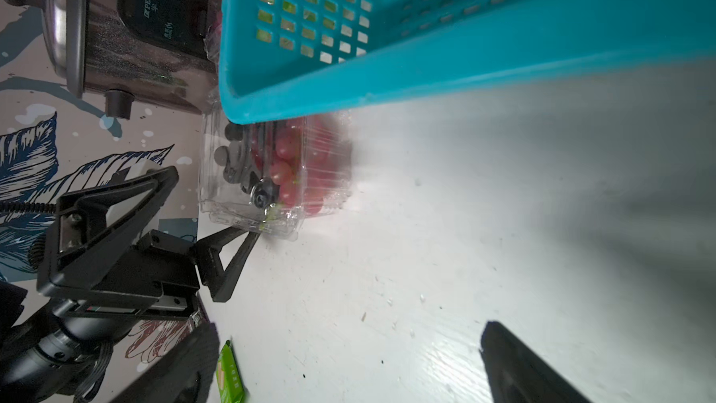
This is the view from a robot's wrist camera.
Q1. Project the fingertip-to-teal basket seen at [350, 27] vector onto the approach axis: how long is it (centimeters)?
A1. Around 15.2 cm.

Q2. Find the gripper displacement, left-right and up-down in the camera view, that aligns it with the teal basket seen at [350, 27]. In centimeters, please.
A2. 0.1 cm to the left, 9.5 cm up.

